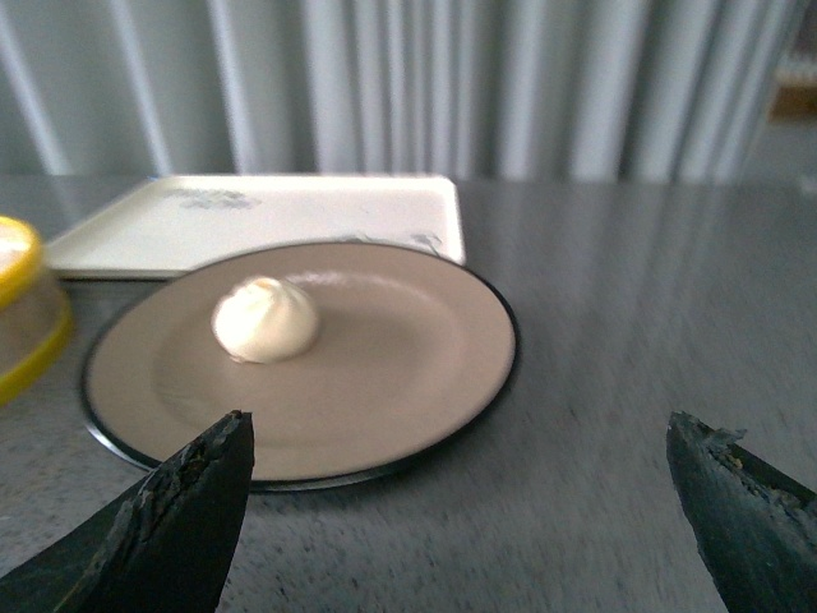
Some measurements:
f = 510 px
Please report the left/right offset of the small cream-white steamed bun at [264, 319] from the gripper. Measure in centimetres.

left by 8.6

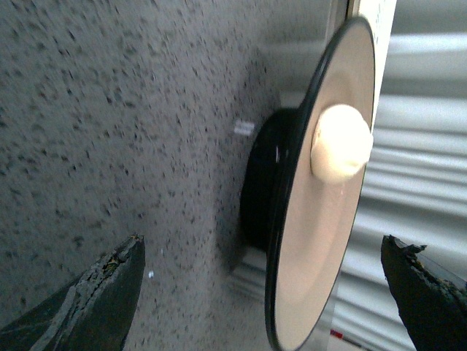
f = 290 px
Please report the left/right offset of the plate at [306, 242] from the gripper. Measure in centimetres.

right by 5.5

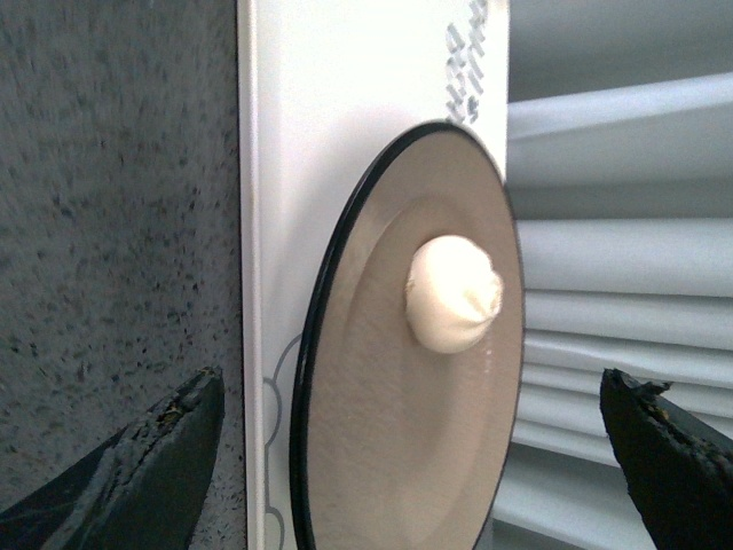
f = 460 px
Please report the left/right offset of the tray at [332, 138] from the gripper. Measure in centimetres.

left by 2.4

